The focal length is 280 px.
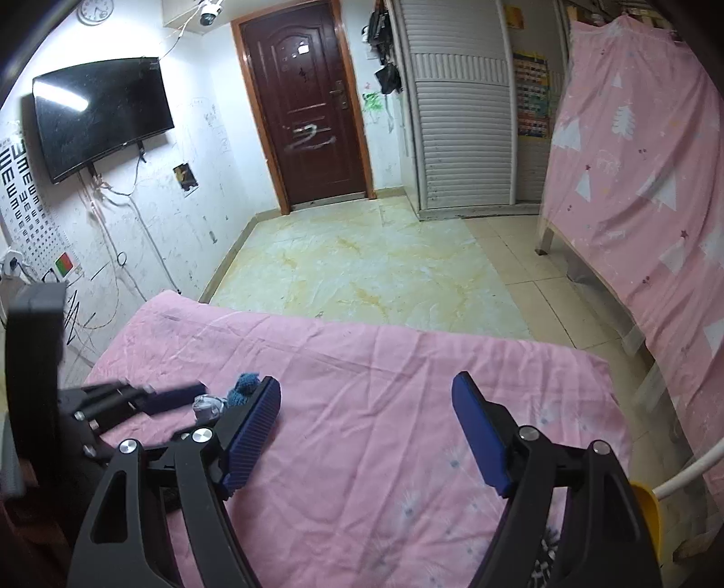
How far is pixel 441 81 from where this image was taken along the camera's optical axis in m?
1.248

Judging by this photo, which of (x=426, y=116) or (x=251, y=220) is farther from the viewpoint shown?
(x=251, y=220)

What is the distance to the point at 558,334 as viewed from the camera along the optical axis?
3.447 ft

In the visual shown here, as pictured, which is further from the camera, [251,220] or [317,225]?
[251,220]

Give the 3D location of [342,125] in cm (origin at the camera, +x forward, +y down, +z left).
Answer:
(198.2, -155.1, 17.9)

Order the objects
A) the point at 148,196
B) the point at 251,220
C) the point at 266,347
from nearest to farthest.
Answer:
the point at 266,347 → the point at 148,196 → the point at 251,220

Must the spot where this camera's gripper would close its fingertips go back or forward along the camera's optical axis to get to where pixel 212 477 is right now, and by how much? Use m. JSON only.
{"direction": "back", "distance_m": 0.071}

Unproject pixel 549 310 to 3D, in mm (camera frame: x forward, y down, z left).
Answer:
(1158, 8, -922)

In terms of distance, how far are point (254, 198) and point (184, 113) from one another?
3.806 feet

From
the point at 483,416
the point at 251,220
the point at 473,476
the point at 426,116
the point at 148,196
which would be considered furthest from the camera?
the point at 251,220

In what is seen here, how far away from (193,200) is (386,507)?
1.966m

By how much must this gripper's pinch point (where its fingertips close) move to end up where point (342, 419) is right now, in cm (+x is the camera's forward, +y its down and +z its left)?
(5.0, 3.9, 1.6)

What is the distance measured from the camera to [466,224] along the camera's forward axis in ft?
6.075

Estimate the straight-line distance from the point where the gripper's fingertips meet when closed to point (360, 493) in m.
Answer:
0.075

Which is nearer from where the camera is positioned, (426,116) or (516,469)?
(516,469)

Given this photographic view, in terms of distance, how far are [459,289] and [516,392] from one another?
1.274 metres

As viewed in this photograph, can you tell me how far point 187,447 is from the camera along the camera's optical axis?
0.207 feet

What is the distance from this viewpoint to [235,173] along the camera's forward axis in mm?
2063

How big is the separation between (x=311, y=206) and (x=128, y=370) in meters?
2.488

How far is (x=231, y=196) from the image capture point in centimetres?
201.9

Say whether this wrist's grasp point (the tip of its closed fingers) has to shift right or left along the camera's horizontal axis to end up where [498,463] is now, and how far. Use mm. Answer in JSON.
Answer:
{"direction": "right", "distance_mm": 39}

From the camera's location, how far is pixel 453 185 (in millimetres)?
1761

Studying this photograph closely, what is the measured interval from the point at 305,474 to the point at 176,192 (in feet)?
5.902

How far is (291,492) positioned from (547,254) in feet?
6.079

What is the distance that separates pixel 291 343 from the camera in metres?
0.234

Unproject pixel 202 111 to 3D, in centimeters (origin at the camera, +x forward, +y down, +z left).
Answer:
(144.9, -150.9, 123.8)

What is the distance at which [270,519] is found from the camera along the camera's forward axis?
0.130 metres
